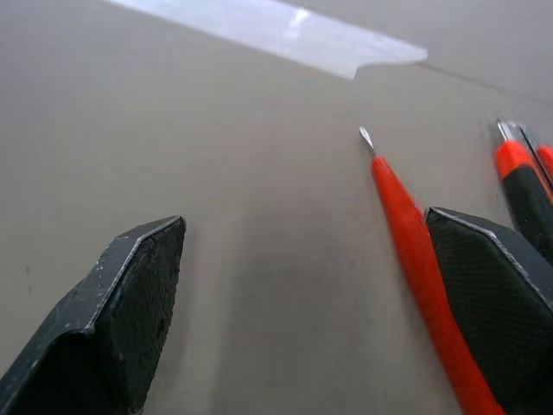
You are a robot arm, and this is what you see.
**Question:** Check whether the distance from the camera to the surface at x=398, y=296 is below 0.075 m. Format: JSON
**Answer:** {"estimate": false}

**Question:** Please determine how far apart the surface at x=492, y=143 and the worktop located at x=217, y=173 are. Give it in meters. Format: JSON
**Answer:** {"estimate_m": 0.131}

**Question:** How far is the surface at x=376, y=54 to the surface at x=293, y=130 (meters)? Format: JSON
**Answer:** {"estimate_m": 0.089}

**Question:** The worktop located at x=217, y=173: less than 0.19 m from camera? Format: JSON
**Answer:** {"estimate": true}

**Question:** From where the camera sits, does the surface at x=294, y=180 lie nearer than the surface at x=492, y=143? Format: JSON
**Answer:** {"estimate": true}

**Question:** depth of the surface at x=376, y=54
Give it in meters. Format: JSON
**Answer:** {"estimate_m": 0.195}

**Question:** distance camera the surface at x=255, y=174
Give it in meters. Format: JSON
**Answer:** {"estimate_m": 0.130}

